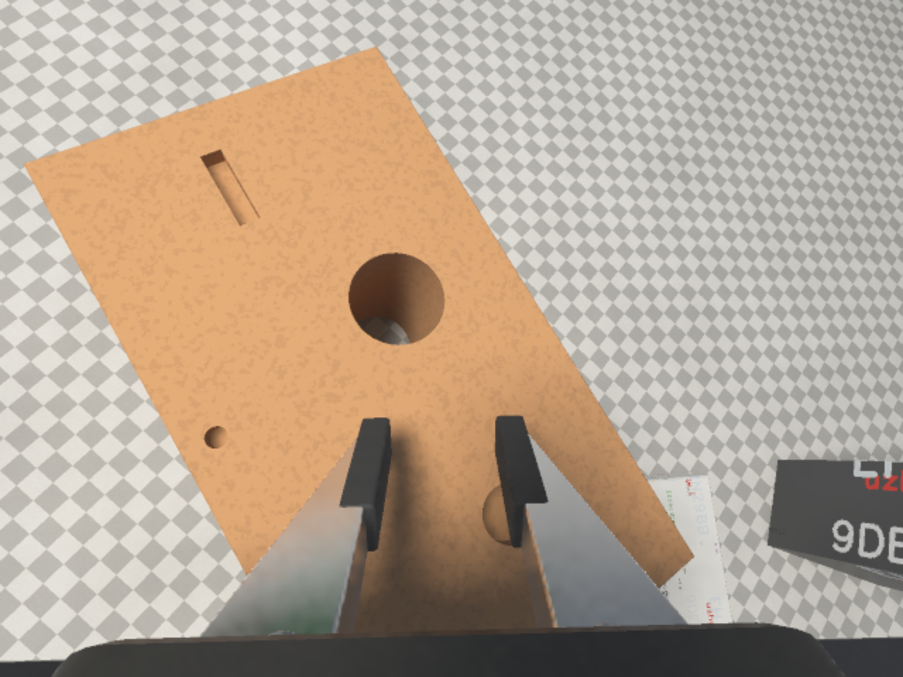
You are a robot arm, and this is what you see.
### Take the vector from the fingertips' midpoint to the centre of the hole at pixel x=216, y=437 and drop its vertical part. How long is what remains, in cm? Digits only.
5.6

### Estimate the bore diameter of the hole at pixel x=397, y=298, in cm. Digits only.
2.9

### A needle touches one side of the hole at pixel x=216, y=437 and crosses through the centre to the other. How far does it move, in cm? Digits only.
0.6

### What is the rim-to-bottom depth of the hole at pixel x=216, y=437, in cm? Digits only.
0.6

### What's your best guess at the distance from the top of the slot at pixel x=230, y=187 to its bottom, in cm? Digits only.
0.6

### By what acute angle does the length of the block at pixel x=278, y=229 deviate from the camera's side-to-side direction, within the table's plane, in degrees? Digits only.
58

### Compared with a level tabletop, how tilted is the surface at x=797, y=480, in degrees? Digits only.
90

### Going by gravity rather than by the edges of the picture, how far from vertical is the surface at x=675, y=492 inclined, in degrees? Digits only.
90

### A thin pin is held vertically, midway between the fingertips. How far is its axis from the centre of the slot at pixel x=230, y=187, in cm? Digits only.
9.4

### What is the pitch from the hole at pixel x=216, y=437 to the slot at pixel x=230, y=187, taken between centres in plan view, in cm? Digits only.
7.2

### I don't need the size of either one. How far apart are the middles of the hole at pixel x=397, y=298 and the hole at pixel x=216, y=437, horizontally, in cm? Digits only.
6.3

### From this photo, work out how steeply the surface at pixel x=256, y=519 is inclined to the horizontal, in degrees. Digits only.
0

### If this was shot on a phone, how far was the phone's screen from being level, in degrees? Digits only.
18

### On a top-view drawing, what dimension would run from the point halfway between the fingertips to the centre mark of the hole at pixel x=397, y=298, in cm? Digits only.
4.3

